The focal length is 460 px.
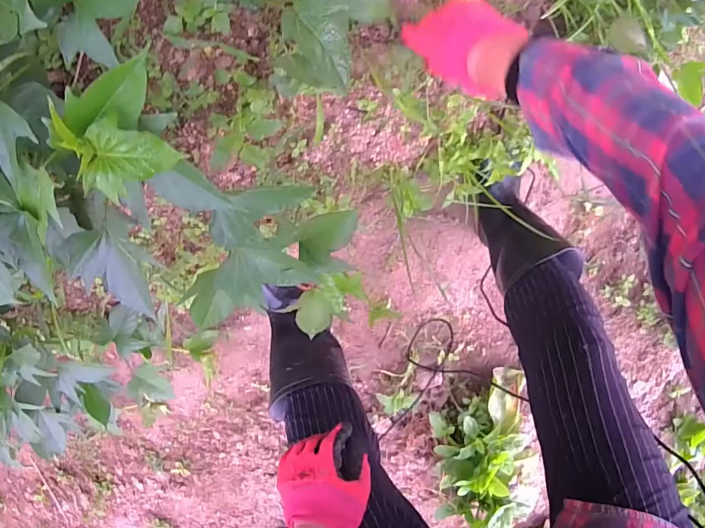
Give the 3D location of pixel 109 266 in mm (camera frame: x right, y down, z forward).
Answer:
(-239, 8, 410)

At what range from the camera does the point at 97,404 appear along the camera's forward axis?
71.7 cm

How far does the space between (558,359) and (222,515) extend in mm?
998

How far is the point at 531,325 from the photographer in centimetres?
54.1

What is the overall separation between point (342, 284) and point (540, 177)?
1.691 ft

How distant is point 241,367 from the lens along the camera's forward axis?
0.98 meters

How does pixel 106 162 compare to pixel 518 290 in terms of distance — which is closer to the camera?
pixel 106 162

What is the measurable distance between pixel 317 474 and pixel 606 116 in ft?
1.36

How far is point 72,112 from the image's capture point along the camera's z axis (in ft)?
0.83

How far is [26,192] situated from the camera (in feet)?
0.95

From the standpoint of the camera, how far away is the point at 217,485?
105.2 cm

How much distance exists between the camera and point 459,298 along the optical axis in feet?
3.07

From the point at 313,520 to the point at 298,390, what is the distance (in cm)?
26.4

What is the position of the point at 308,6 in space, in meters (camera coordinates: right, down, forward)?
(-0.041, -0.216, 0.347)

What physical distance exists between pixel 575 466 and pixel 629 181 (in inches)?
12.21

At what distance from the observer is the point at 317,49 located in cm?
35.9

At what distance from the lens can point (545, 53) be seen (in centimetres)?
30.1

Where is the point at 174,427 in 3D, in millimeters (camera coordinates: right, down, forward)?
(-431, 400, 1012)

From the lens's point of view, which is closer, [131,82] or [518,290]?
[131,82]

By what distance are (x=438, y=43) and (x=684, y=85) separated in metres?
0.32
